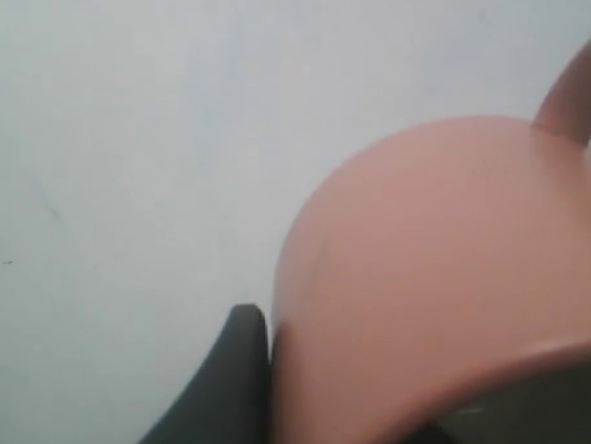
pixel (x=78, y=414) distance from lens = 22.1 centimetres
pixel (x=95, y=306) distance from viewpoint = 21.4 centimetres
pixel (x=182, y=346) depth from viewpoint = 21.7 centimetres
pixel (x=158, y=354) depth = 21.8 centimetres
